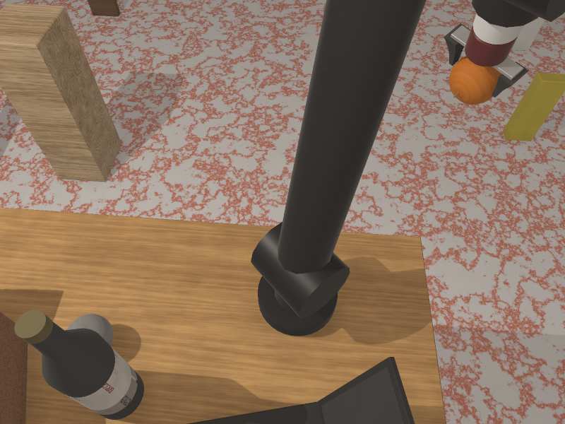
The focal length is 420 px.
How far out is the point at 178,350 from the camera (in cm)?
71.1

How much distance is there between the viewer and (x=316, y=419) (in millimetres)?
640

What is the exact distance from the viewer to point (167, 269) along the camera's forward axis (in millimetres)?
801

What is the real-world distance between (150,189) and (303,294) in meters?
1.616

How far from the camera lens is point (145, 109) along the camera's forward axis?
239.7 cm

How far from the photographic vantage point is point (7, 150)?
2196mm

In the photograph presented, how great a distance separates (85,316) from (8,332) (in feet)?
0.381

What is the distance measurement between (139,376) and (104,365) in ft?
0.573

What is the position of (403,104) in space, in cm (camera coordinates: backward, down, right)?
(-244.9, -62.6, 70.8)

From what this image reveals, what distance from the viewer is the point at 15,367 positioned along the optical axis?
2.154ft

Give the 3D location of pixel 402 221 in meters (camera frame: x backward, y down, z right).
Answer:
(-1.961, 0.045, 0.560)

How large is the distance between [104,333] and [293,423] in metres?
0.329

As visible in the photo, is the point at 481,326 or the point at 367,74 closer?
the point at 367,74

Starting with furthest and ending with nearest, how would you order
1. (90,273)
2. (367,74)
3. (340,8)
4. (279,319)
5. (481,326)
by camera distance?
(481,326) > (90,273) > (279,319) > (367,74) > (340,8)

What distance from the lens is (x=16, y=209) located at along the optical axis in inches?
34.61

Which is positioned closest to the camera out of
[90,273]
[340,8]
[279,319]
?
[340,8]

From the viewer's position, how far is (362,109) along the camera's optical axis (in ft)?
1.308

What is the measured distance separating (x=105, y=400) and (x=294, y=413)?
0.275 metres

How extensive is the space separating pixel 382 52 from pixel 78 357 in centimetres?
46.0

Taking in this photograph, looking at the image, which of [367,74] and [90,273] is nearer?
[367,74]

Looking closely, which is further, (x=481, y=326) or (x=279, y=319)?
(x=481, y=326)

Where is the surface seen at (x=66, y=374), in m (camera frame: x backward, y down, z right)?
(-0.484, 0.188, -0.249)

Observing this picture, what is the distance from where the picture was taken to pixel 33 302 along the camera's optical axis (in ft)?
2.486
